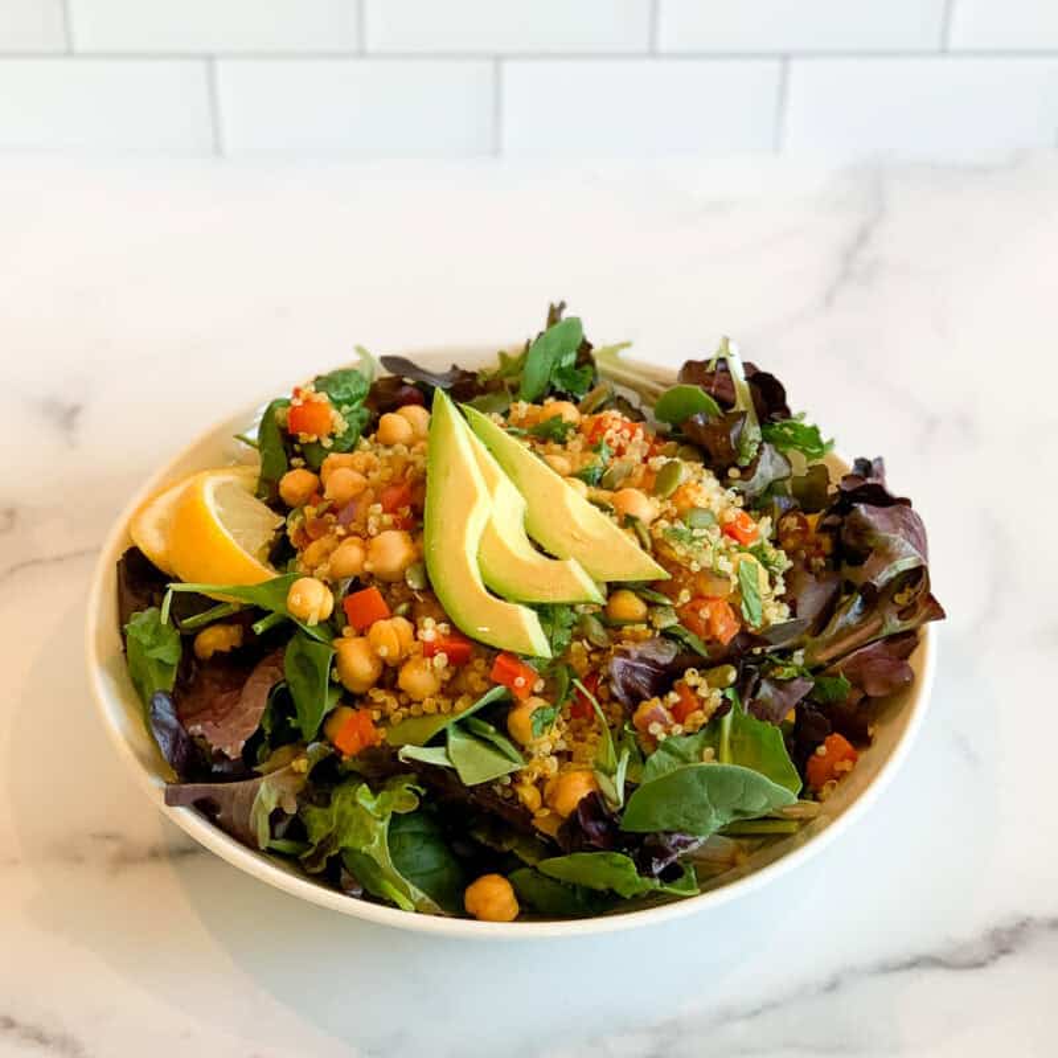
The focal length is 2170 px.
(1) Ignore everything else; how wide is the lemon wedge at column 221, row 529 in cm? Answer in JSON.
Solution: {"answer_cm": 4.1}
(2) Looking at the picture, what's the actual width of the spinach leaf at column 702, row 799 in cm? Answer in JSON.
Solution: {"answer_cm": 2.7}
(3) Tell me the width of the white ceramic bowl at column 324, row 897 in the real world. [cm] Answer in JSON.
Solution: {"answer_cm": 20.7}
